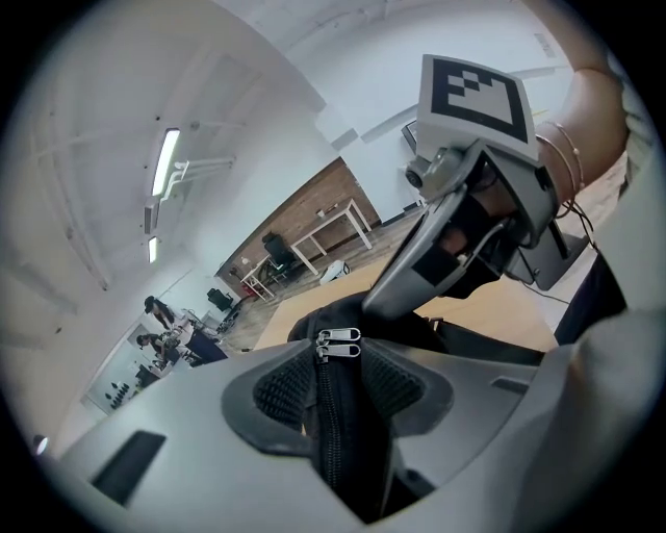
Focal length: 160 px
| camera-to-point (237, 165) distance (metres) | 2.52 |
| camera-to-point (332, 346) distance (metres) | 0.10 |
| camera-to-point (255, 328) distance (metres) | 2.66 |
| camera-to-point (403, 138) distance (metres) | 1.81 |
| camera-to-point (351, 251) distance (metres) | 2.72 |
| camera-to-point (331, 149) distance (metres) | 2.21 |
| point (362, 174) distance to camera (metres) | 2.24 |
